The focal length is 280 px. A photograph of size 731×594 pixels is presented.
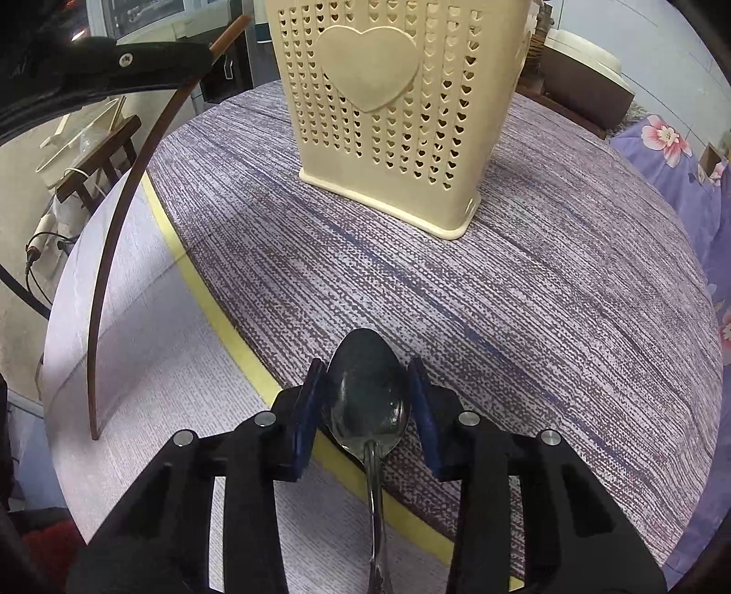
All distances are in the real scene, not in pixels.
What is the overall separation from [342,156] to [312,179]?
0.040 meters

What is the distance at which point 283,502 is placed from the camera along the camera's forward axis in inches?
3.72

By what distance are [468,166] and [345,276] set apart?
0.088 meters

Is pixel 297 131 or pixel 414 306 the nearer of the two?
pixel 414 306

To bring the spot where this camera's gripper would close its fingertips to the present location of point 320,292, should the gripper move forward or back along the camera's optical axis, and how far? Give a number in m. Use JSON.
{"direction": "forward", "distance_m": 0.020}

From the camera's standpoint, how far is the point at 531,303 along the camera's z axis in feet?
0.473

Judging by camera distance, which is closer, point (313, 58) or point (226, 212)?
point (313, 58)

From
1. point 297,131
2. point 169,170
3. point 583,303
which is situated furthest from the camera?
point 169,170

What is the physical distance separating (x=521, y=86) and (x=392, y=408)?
0.691 meters

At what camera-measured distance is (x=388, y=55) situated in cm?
9.0

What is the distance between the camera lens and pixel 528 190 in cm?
19.7

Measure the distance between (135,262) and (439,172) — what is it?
8.86 inches

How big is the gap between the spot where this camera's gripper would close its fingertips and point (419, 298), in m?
0.047

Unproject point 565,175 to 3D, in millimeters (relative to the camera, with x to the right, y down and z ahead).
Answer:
(207, -124, 218)

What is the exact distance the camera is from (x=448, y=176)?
0.135 m

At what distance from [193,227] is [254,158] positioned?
0.091 metres

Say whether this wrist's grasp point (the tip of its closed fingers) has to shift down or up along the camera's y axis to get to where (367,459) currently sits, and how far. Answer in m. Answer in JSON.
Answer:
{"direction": "down", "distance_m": 0.027}

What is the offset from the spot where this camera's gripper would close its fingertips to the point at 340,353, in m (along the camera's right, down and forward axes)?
(-0.012, -0.012, -0.012)

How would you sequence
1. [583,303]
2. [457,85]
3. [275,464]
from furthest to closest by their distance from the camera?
[583,303], [457,85], [275,464]

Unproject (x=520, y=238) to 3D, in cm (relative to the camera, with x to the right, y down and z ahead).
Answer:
(10.6, -3.9, 17.0)

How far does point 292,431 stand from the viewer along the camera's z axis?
0.076m

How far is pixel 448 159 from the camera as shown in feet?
0.411

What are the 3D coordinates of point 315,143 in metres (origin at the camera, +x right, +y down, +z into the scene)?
(-0.034, -0.101, 0.167)

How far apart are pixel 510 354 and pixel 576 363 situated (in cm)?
4.6

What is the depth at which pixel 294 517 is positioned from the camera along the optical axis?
91 mm

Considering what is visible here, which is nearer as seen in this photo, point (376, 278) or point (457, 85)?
point (457, 85)

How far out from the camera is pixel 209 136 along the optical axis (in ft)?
0.860
